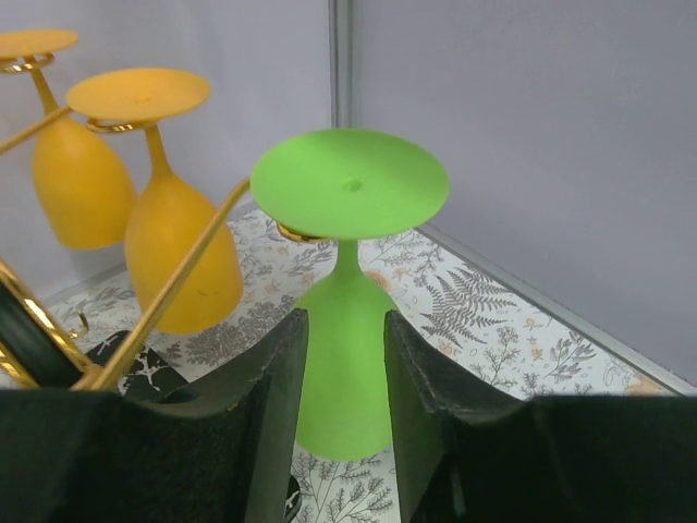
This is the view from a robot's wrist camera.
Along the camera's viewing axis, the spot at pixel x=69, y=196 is 36.1 centimeters out.
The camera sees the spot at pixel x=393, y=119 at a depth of 62.7 centimeters.
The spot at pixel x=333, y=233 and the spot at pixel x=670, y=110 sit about 38.9 centimeters from each other.
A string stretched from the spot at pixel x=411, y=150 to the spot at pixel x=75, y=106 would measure 17.8 centimeters.
